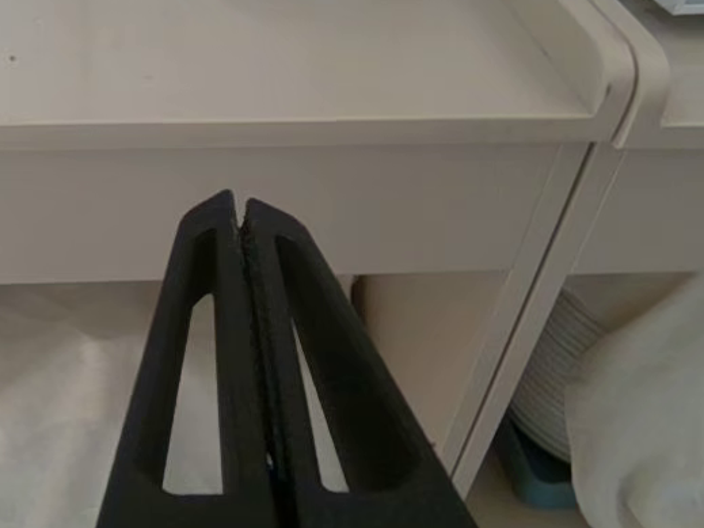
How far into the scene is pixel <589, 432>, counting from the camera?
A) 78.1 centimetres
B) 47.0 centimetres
A
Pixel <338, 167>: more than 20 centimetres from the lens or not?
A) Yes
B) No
A
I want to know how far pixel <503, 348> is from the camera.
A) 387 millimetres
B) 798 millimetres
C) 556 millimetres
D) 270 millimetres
C
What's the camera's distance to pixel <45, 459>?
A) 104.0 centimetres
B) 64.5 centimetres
B
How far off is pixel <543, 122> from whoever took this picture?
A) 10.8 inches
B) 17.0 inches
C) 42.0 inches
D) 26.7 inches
B
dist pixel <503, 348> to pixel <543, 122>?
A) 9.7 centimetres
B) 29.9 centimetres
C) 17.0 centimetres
C
